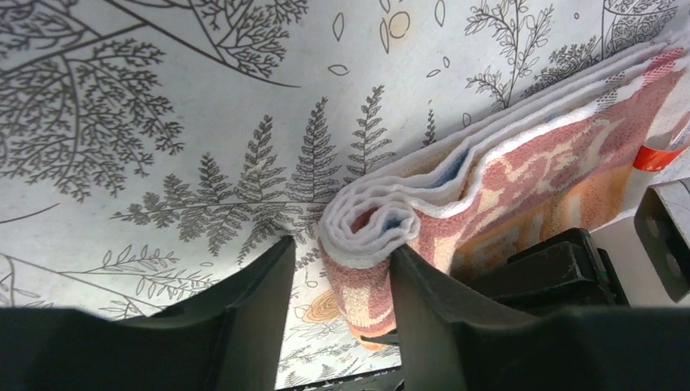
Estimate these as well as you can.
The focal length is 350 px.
How far must you still advance to be level with the towel seen at (530, 175)? (in centimetres)
3.5 centimetres
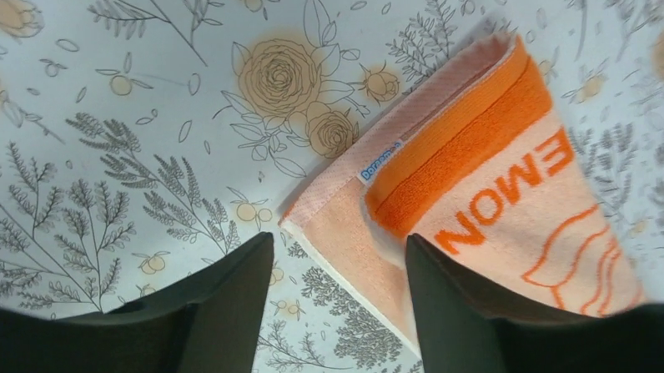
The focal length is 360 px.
How far must you still advance to be level with the orange towel seen at (480, 186)? (in centimetres)
7.1 centimetres
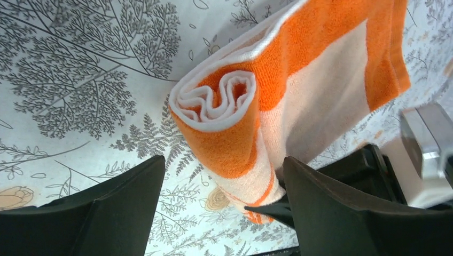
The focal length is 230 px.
How far must you still advance to be level with the orange towel seen at (282, 90)? (in centimetres)
5.8 centimetres
